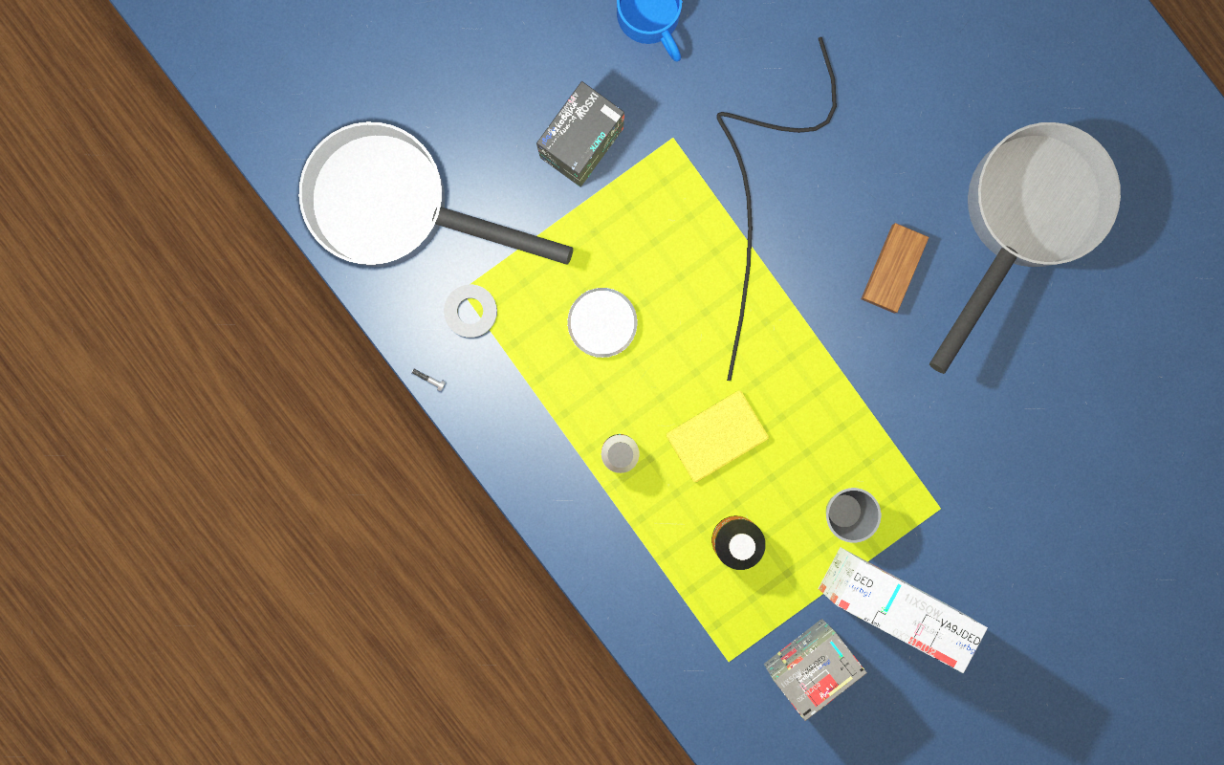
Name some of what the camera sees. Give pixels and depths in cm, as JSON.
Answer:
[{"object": "cup", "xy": [853, 514], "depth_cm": 279.5}]

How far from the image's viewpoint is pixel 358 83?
2.803 metres

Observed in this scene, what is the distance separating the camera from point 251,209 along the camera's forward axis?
11.591ft

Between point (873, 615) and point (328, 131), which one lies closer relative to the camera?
point (873, 615)

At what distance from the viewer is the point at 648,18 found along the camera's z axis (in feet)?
9.188

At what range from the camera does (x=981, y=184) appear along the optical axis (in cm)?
280.0

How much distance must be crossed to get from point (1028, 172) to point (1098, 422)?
32.0 cm

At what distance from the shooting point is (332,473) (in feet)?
11.583

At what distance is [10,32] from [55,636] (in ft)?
3.086

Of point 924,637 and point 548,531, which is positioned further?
point 548,531

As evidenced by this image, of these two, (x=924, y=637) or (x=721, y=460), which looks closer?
(x=924, y=637)

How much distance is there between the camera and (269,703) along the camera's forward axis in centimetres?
352.7

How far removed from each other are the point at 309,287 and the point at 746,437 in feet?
3.320

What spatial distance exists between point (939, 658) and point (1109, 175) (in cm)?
62.9

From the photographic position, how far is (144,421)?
3.530 metres

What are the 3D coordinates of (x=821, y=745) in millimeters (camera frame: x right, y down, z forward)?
(259, 447, 2799)

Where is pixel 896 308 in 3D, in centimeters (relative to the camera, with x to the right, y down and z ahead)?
(34.7, -9.0, 277.0)

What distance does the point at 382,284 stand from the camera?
2801 millimetres
